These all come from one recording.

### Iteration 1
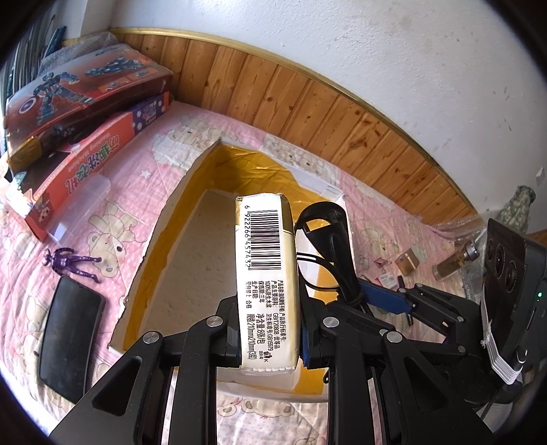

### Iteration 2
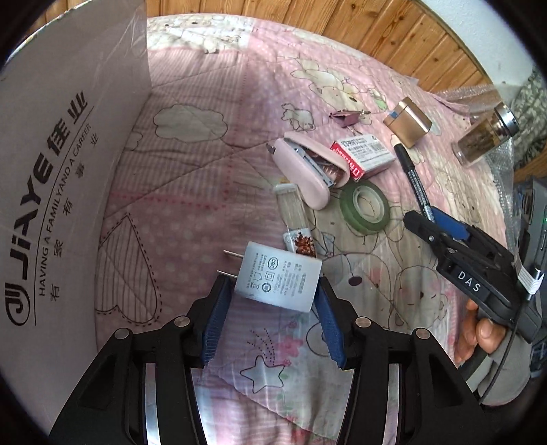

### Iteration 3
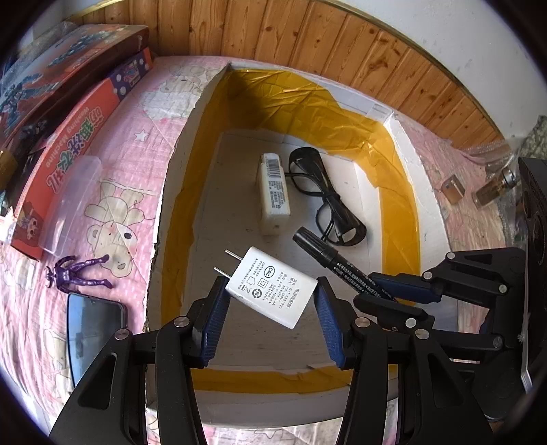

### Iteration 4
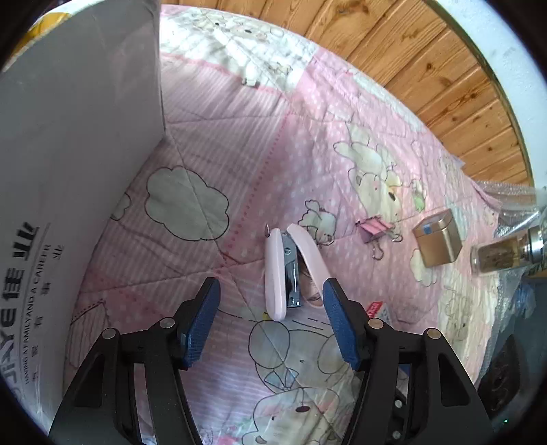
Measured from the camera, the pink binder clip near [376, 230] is 17 centimeters away.
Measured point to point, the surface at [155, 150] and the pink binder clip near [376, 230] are 19 centimeters apart.
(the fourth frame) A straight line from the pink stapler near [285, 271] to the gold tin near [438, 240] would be 18 centimeters long.
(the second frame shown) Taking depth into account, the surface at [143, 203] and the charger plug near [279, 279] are 10 centimeters apart.
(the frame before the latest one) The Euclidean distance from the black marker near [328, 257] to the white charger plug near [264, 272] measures 6 centimeters.
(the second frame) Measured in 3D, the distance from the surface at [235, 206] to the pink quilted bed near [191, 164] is 5 centimeters.
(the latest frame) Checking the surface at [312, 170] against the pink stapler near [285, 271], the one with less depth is the pink stapler near [285, 271].
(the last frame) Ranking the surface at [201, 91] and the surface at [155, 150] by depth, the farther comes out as the surface at [201, 91].
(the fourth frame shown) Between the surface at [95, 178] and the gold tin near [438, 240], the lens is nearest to the surface at [95, 178].
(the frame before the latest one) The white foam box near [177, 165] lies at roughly 13 centimeters from the camera.
